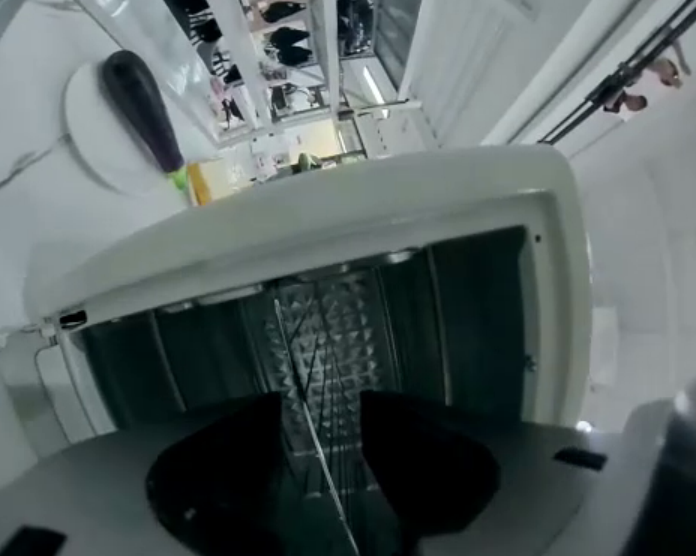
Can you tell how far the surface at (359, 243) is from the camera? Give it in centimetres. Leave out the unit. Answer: 7.0
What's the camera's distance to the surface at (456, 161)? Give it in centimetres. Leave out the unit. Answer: 6.5
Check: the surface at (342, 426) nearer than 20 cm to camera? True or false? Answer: False
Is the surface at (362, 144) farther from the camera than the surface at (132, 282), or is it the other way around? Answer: surface at (362, 144)
